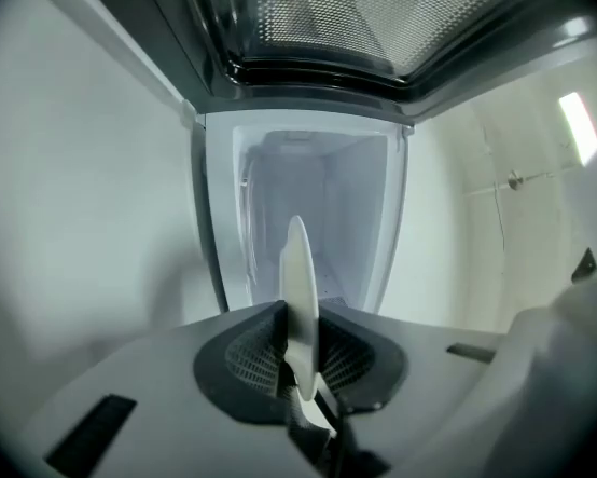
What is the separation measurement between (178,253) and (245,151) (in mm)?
164

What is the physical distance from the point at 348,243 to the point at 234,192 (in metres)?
0.239

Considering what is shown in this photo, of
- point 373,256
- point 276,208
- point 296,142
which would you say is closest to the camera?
point 373,256

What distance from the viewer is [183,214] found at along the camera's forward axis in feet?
0.449

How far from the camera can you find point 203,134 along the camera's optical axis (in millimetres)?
152

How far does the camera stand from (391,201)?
0.618 ft

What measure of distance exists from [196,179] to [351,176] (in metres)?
0.244

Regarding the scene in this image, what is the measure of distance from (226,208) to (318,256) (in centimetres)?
33.2

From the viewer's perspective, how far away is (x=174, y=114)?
96mm

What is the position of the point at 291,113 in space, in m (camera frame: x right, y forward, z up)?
(-0.006, 0.134, 0.124)

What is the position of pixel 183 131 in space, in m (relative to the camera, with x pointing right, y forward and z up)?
(-0.112, 0.117, 0.104)

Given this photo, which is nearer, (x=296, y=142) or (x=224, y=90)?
(x=224, y=90)

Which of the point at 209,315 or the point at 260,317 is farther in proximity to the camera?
the point at 209,315

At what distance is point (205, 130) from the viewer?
13.3 cm

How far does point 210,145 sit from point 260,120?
2.24 inches

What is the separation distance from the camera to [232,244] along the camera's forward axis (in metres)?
0.182

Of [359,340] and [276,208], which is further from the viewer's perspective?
[276,208]

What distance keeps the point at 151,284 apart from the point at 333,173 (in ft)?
1.246

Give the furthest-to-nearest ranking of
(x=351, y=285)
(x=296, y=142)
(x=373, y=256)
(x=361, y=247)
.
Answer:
1. (x=296, y=142)
2. (x=351, y=285)
3. (x=361, y=247)
4. (x=373, y=256)

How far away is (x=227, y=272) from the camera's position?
0.637 ft

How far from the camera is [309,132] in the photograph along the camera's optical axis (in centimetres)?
25.4

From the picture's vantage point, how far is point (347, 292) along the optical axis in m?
0.306

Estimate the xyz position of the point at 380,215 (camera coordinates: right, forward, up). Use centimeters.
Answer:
(10.6, 19.6, 2.9)
